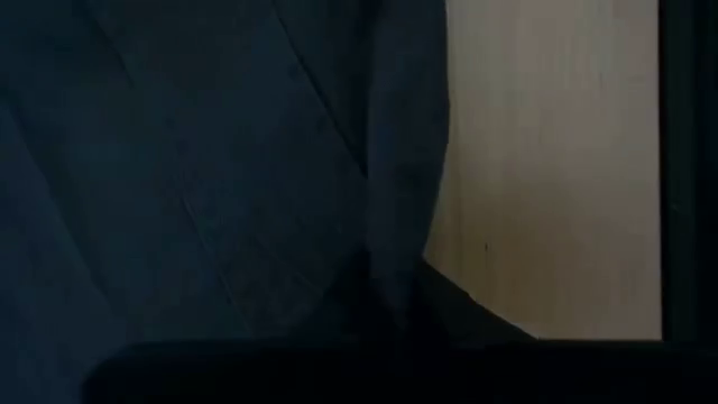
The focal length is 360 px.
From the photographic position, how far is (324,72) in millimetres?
114

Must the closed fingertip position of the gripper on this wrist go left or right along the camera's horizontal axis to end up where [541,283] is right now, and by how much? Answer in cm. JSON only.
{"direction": "right", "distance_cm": 4.3}

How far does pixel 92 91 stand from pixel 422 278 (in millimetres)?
130

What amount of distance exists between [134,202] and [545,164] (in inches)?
5.40

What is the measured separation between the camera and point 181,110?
12.2 centimetres

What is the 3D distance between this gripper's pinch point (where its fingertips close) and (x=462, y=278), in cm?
2.1

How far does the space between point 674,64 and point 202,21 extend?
14.0cm

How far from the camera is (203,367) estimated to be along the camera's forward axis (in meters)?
0.035

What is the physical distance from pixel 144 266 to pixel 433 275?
0.350 feet

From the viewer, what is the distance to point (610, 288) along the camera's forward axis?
104 millimetres

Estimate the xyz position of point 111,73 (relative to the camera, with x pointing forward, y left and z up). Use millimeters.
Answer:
(126, 88, 46)

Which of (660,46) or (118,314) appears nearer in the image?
(660,46)

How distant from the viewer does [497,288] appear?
10.9 centimetres

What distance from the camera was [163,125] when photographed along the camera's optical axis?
124 mm

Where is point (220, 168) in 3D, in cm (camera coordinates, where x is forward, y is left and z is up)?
(12.2, 4.8, 1.2)

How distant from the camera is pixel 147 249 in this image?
0.428 feet

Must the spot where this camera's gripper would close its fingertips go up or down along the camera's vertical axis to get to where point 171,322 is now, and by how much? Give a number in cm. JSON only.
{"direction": "down", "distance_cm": 2.4}

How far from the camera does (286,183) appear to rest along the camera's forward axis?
11.9cm

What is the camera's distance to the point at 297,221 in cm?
12.0

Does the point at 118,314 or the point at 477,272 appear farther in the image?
the point at 118,314

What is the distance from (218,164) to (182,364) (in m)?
0.097

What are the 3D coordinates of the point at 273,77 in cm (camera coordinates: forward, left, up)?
(11.7, 2.9, 4.1)

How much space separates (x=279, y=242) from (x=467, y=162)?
0.215ft

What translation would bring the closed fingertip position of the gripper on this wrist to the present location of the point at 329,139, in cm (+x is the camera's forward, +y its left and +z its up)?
(0.7, 2.1, 4.0)

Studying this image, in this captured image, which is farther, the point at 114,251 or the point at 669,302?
the point at 114,251
